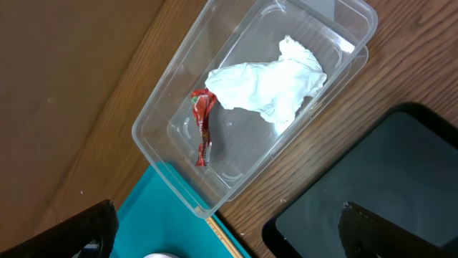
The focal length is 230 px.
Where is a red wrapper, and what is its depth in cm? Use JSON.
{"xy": [204, 99], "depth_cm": 39.7}
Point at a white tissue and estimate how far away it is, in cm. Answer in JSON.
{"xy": [265, 88], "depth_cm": 33.7}
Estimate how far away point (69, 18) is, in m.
0.37
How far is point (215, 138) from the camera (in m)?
0.42
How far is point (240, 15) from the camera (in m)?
0.37
